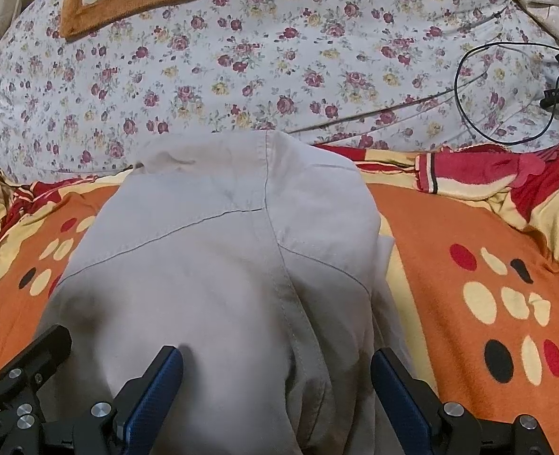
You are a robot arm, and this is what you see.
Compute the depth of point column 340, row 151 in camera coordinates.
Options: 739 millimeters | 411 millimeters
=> 411 millimeters
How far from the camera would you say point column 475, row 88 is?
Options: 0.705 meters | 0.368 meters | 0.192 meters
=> 0.368 meters
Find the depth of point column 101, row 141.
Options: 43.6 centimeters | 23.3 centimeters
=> 43.6 centimeters
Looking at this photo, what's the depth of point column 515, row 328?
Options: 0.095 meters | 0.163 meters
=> 0.163 meters
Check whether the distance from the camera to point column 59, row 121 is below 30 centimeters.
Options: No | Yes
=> No
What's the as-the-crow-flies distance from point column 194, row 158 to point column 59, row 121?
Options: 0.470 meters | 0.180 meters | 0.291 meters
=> 0.470 meters
